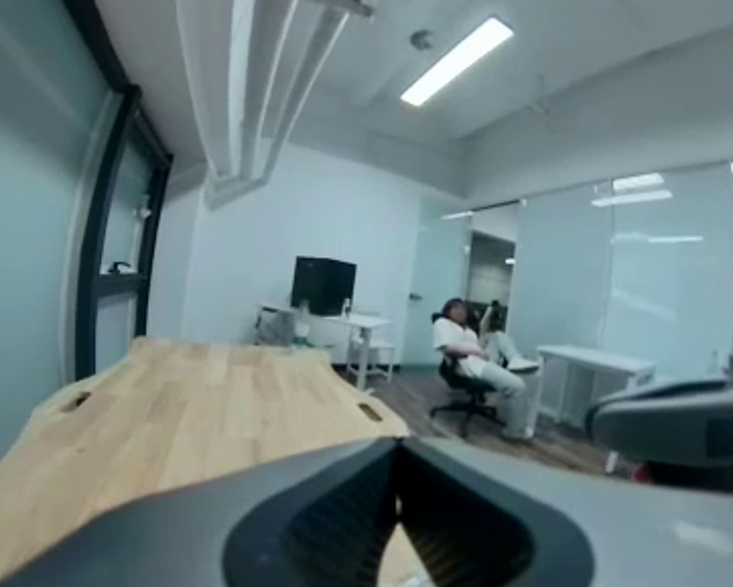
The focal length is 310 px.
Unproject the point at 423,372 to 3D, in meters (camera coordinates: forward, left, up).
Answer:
(3.908, -0.741, -1.048)

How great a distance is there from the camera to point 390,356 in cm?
353.2

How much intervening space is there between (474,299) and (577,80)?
9.932ft

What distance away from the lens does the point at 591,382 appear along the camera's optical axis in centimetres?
224.6

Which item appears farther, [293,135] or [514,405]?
[293,135]

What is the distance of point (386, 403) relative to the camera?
276.8 cm

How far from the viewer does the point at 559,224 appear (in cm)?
284.4

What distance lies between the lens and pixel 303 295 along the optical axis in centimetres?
268.0

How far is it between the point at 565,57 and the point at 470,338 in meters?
2.927

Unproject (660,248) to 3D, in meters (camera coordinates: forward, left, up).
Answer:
(1.860, -2.406, 0.356)

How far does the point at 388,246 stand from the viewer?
375.3cm

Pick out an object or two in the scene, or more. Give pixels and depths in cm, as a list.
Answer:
- seated people (476,362): 228.1 cm

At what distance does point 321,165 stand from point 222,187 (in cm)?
114.2

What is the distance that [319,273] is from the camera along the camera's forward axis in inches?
101.85

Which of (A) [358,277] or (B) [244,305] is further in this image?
(A) [358,277]

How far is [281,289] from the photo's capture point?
324.2cm

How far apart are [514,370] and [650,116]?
105.10 inches

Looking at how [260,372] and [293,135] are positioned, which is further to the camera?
[293,135]
